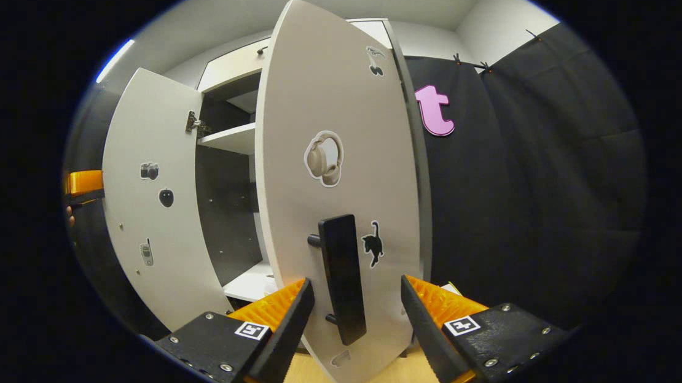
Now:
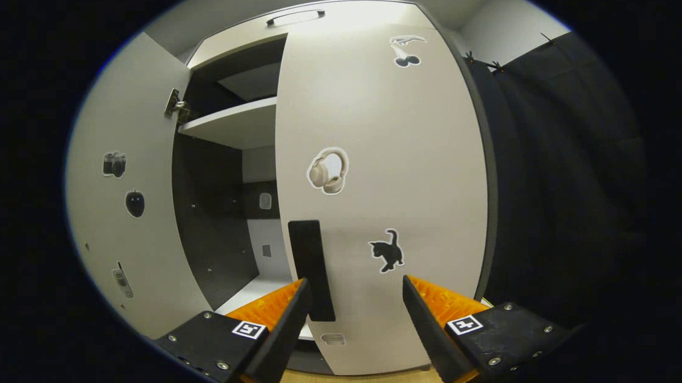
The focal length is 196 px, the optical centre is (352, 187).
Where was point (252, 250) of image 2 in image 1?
[257, 238]
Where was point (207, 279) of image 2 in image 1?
[219, 259]
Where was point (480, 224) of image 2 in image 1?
[416, 213]
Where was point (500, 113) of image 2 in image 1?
[484, 114]
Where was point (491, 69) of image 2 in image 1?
[479, 69]
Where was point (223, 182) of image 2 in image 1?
[234, 182]
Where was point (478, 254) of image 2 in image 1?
[418, 236]
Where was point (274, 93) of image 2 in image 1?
hidden
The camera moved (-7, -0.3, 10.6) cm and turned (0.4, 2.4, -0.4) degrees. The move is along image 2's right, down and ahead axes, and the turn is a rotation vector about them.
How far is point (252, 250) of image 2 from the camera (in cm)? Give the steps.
Match in image 1: (257, 238)
Lens distortion: too large to triangulate
Depth by eye ≈ 54.6 cm
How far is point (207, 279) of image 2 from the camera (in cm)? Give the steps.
Match in image 1: (219, 259)
Lens distortion: too large to triangulate
Depth by eye ≈ 31.0 cm
